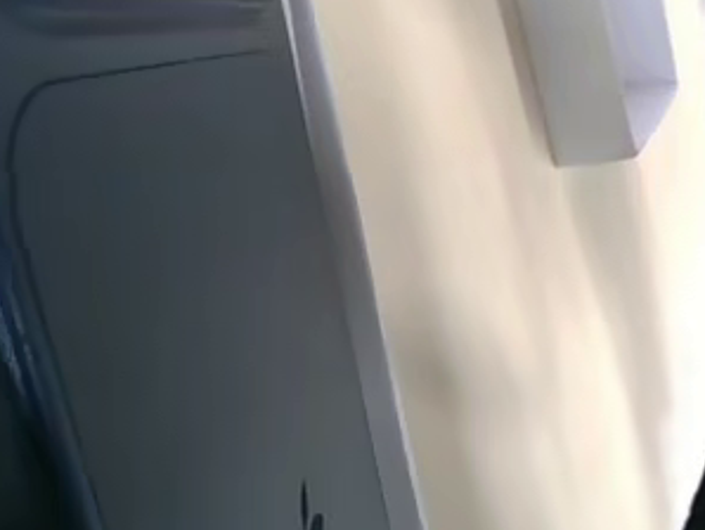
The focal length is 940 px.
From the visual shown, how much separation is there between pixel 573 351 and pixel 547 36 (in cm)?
9.1

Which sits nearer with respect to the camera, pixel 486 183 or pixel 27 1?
pixel 27 1

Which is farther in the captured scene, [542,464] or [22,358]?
[542,464]

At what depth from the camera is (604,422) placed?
293 mm

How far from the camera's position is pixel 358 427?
11.6 cm

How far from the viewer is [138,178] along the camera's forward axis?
0.071 m

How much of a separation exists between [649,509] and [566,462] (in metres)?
0.101

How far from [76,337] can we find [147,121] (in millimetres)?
20

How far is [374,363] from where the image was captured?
153 millimetres

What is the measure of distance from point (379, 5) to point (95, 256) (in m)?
0.132

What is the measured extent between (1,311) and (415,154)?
14.2 centimetres

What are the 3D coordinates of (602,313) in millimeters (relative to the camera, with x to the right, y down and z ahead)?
(82, 16, 301)

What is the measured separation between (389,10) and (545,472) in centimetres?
12.4

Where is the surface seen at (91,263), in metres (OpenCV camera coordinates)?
(-0.018, 0.000, 0.064)

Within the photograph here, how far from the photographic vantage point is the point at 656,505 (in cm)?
34.4

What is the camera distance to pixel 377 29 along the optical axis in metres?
0.182

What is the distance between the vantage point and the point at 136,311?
0.222ft

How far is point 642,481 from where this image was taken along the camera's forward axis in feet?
1.078

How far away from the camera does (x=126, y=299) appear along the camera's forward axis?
67 mm

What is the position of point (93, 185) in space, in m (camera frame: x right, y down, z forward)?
(-0.018, -0.005, 0.065)

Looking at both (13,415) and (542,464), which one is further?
(542,464)
